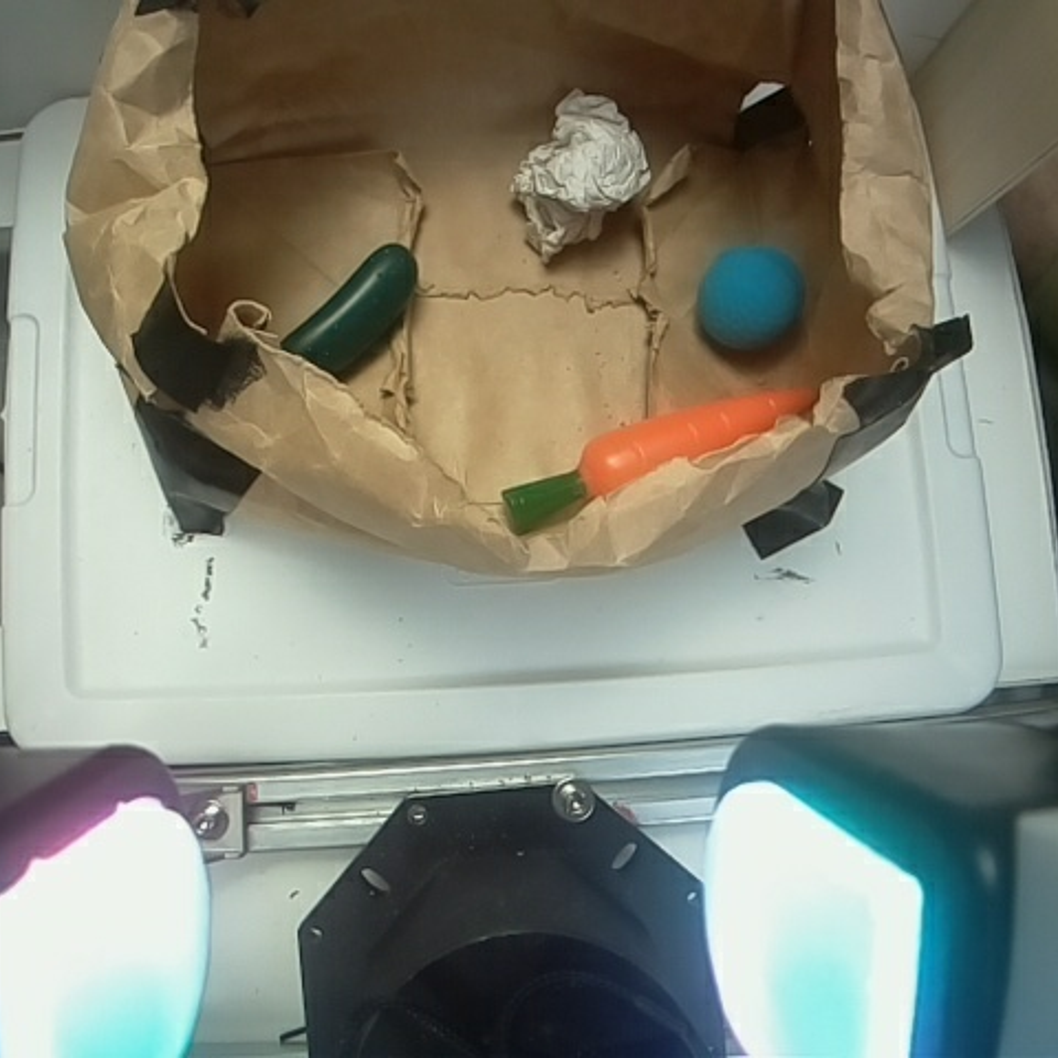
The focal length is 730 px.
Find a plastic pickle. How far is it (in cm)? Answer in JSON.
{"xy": [349, 307], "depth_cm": 27.5}
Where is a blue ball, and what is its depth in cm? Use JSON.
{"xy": [750, 294], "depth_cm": 26.2}
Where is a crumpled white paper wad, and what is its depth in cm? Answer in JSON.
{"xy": [580, 168], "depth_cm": 26.1}
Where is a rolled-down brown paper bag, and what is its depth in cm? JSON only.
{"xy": [327, 474], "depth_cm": 18.0}
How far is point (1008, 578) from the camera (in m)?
0.289
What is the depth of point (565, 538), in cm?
17.1
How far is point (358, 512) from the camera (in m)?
0.185
